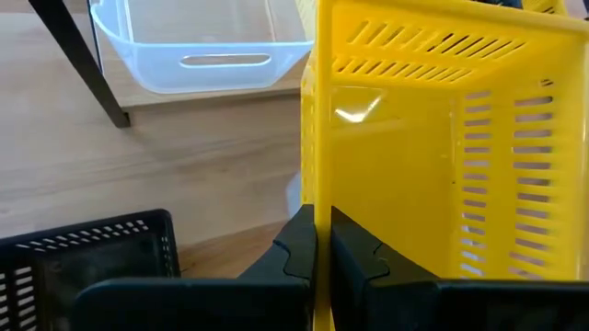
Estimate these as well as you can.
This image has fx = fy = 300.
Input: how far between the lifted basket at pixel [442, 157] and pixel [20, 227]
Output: ~31.7 centimeters
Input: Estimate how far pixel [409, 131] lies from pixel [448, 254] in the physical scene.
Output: About 8.2 centimeters.
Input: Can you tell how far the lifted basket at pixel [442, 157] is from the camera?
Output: Looks like 18.9 centimeters.
